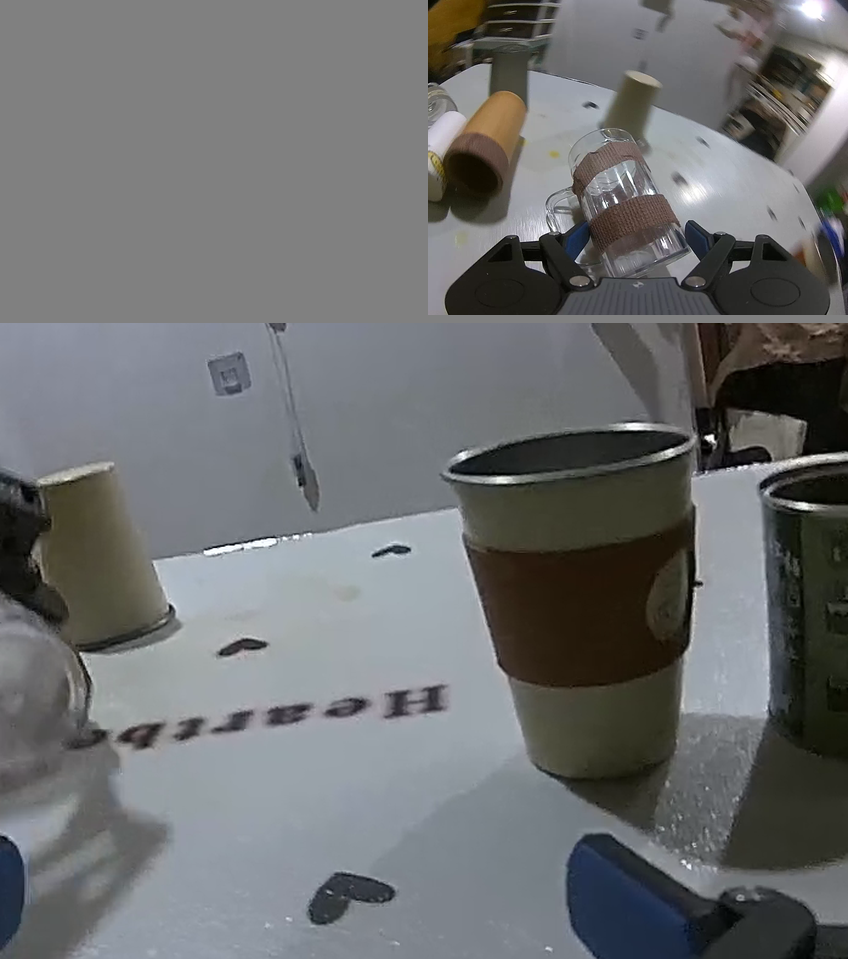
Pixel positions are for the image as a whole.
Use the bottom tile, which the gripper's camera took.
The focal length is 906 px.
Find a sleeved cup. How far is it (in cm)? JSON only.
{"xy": [581, 604], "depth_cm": 25.4}
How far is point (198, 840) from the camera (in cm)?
29.6
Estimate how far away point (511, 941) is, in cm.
21.3
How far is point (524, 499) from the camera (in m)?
0.248
